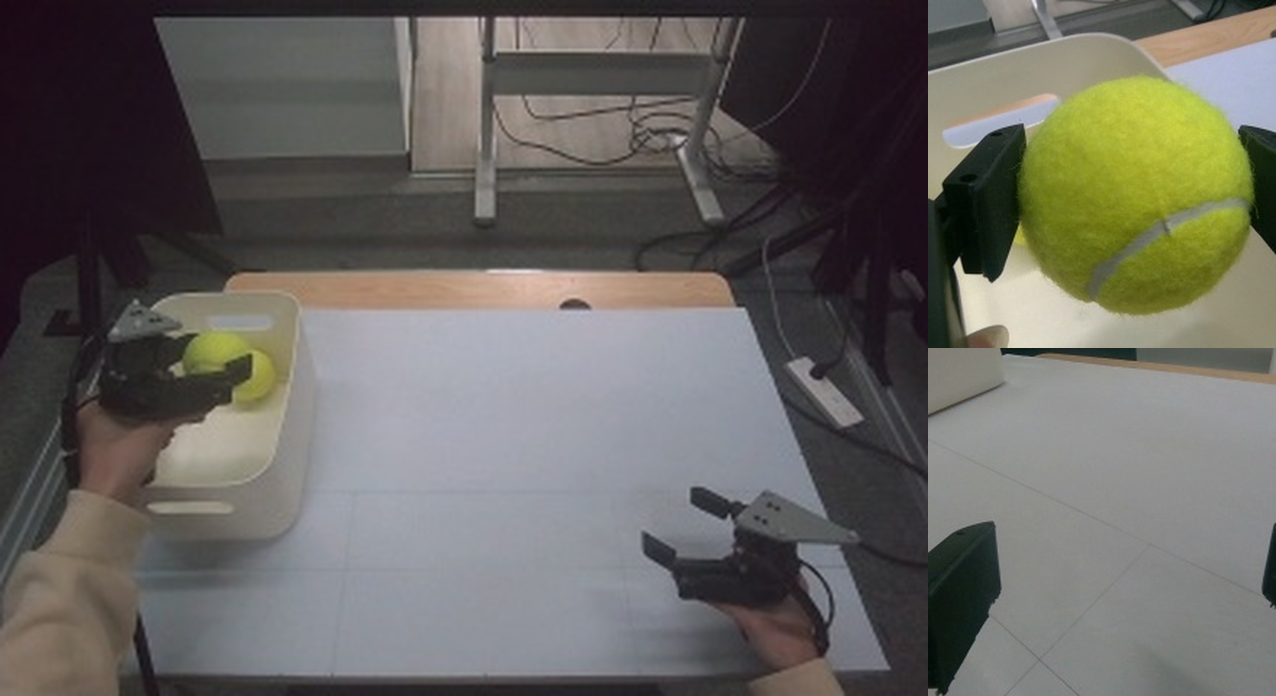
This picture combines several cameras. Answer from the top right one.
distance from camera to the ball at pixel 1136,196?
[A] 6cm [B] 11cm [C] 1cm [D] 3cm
A
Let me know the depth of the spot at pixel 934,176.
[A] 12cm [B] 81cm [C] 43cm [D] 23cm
D
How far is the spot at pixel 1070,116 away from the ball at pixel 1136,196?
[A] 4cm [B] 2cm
B
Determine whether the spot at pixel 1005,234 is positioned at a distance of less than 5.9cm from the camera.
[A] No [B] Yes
A
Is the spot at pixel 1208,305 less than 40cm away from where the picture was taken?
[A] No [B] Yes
B
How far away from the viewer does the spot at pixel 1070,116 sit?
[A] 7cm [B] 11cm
A
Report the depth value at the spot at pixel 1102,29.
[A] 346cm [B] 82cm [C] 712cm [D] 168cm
D
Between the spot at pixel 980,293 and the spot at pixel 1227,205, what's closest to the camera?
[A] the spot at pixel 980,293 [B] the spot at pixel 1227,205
B
